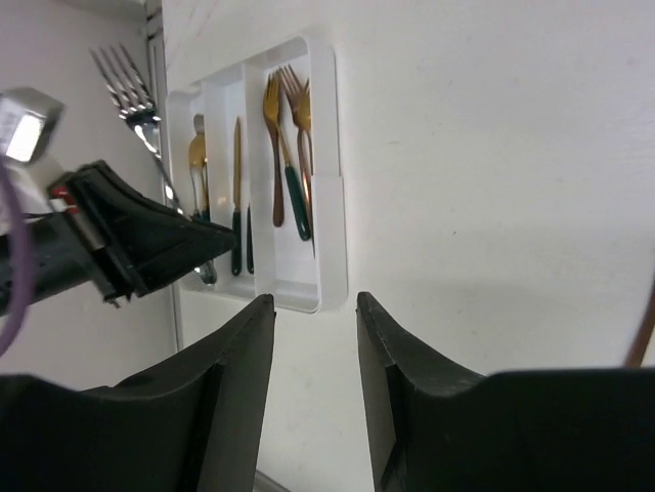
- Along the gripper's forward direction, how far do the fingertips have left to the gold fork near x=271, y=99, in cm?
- It's 32.4 cm.
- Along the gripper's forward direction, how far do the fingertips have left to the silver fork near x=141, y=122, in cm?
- It's 29.4 cm.
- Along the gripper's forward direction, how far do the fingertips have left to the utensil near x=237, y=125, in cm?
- It's 35.2 cm.
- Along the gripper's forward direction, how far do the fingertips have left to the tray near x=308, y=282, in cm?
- It's 17.6 cm.
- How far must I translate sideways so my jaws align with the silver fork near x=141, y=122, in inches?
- For the silver fork near x=141, y=122: 7.5 in left.
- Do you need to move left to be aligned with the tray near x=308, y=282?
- yes
